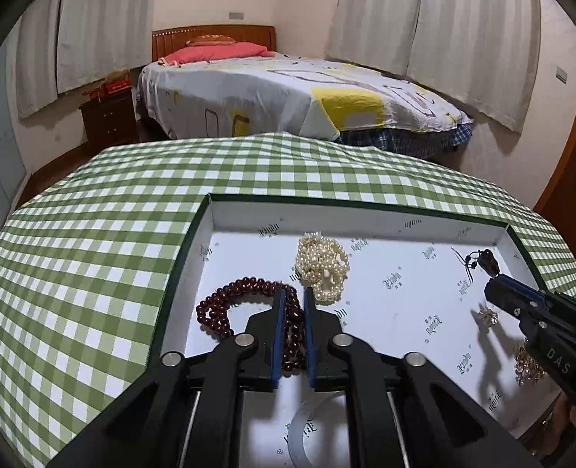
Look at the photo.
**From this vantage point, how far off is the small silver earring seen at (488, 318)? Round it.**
0.14 metres

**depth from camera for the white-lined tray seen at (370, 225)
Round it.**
0.19 metres

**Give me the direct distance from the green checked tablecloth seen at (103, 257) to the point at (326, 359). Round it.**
0.20 metres

